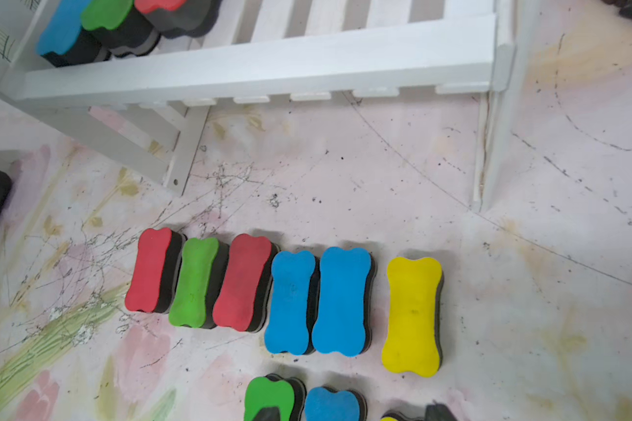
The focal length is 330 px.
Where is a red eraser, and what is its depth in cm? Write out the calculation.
Location: (243, 294)
Endpoints: (224, 277), (269, 288)
Apparent span = √((269 - 224)² + (288 - 277)²) = 46 px
True span ≈ 3.9 cm
Depth = focal length × true span / apparent span = 330 × 3.9 / 46 = 28.0 cm
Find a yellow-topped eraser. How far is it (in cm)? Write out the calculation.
Location: (416, 277)
Endpoints: (389, 316), (438, 317)
Apparent span = √((438 - 389)² + (317 - 316)²) = 49 px
True span ≈ 3.1 cm
Depth = focal length × true span / apparent span = 330 × 3.1 / 49 = 20.9 cm
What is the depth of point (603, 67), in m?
0.24
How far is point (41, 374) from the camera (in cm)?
32.5
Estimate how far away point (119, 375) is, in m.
0.30
